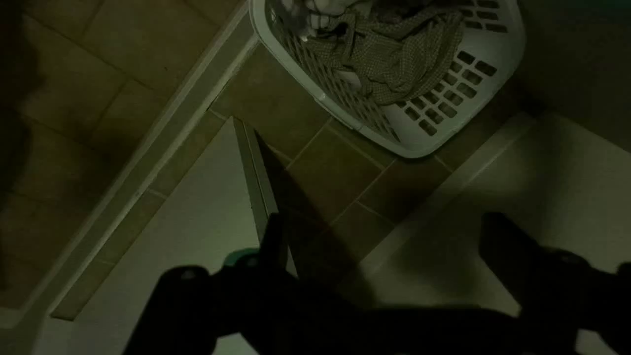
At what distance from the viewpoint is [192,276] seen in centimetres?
10.7
